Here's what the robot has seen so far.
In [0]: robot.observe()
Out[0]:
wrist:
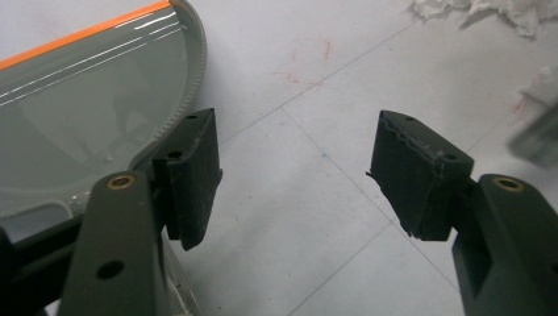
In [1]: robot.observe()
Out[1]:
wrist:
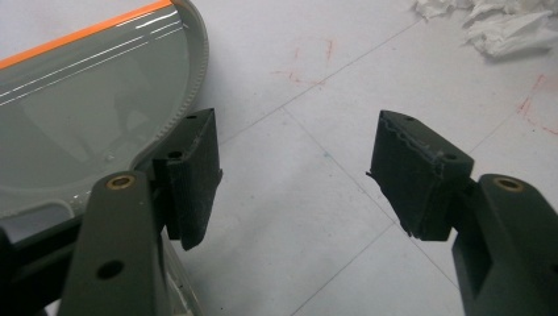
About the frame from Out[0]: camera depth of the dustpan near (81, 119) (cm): 17.4
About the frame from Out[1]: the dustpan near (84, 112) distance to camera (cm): 17.6
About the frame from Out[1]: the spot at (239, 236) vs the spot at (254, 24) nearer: spot at (239, 236)
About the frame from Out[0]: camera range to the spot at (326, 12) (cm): 21.9
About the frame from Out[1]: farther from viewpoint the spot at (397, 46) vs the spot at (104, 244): spot at (397, 46)
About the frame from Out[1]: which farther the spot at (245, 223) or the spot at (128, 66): spot at (128, 66)
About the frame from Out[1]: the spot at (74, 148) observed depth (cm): 16.5
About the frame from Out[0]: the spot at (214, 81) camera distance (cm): 18.9
